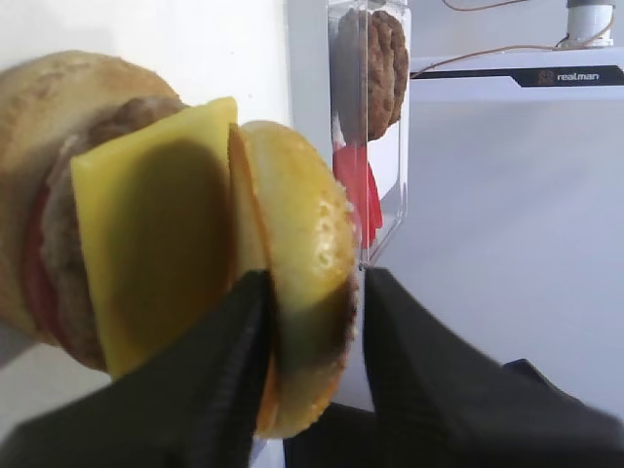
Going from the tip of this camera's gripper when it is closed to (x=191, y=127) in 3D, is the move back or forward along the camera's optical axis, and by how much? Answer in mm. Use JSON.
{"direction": "forward", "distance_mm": 29}

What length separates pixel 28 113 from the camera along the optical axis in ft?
0.41

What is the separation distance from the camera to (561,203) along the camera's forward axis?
4.823ft

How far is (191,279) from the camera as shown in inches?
6.21

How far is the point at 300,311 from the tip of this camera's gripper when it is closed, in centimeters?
1.3

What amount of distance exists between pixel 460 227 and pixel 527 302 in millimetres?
331

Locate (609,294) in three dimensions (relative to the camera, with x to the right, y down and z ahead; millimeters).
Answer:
(919, 257, 1492)

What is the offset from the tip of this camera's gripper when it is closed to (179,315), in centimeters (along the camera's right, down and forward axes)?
(-4.4, 0.5, 3.2)

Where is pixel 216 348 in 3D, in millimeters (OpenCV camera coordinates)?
(-16, 23, 79)

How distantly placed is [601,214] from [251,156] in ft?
5.18

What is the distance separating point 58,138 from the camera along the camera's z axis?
0.425 feet

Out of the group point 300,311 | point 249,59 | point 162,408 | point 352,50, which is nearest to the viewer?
point 162,408

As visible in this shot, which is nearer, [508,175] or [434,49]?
[434,49]

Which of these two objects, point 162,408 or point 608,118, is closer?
point 162,408

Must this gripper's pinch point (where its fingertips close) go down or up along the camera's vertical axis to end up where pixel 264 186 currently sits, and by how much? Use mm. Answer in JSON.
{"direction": "up", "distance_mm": 34}

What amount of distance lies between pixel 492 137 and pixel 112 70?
1.49 m

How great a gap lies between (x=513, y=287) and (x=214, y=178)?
1.62 metres

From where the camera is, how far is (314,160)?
0.12m

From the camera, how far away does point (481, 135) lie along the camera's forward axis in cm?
149.7

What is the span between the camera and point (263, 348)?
108mm

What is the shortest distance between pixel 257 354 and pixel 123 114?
8.1cm

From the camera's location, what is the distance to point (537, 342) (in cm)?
162.3

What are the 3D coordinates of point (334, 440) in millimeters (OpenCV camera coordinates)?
(20, 207, 437)

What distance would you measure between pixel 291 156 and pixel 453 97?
0.98m

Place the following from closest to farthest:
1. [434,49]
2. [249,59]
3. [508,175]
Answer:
[249,59] < [434,49] < [508,175]

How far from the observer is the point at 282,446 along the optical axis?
44.3 cm
